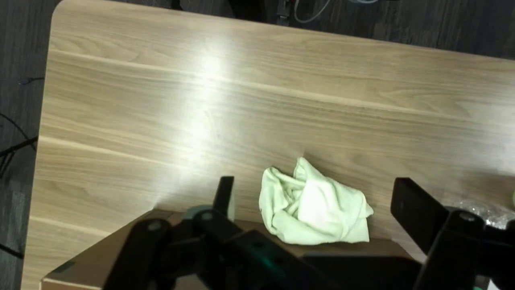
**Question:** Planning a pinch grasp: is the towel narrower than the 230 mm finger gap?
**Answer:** Yes

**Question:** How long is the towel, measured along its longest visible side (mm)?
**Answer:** 174

